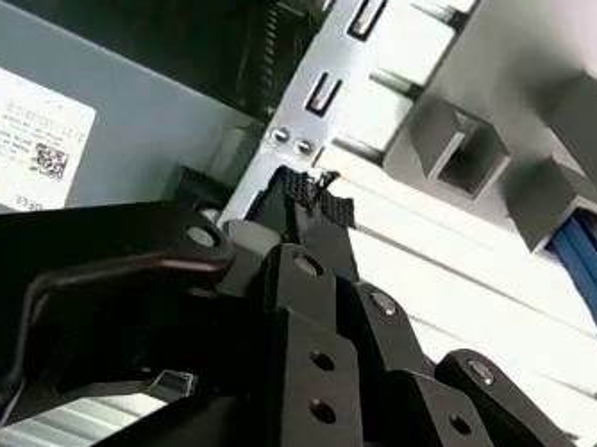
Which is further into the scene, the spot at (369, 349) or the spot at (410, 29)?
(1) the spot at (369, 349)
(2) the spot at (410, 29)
2
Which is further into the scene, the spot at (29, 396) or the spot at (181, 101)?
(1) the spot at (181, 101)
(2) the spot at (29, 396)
1
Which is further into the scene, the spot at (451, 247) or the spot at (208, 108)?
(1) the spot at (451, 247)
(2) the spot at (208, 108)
1
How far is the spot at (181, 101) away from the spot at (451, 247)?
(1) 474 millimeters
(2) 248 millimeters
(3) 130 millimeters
2
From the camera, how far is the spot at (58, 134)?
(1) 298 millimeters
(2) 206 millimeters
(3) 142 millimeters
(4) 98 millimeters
2
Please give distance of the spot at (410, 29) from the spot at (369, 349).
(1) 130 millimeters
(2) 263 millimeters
2
